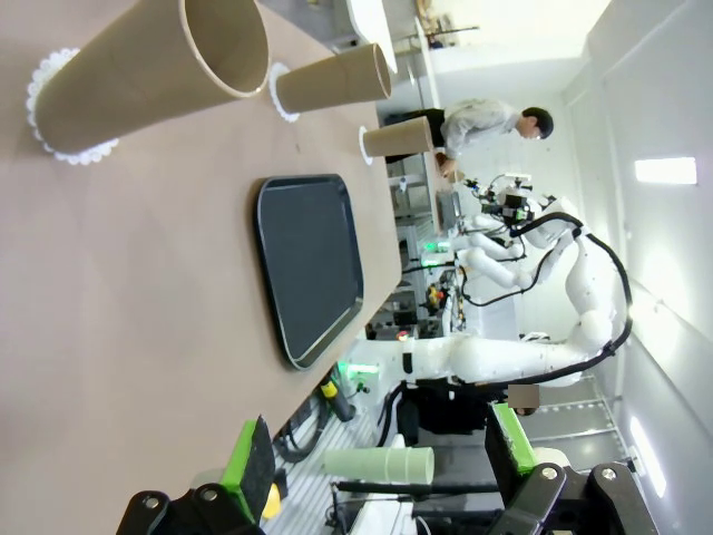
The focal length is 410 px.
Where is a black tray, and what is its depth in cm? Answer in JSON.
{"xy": [308, 247], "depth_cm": 61.4}
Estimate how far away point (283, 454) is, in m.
0.743
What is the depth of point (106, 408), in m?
0.254
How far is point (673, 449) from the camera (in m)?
2.239
